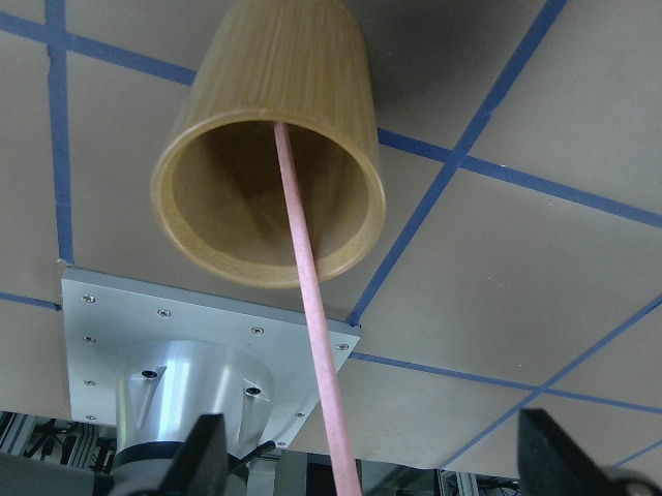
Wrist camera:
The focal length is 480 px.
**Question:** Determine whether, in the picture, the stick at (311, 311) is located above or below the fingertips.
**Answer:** Above.

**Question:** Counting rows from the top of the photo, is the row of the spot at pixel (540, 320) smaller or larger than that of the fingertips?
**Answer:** Smaller.

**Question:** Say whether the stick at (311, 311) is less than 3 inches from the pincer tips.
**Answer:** Yep.

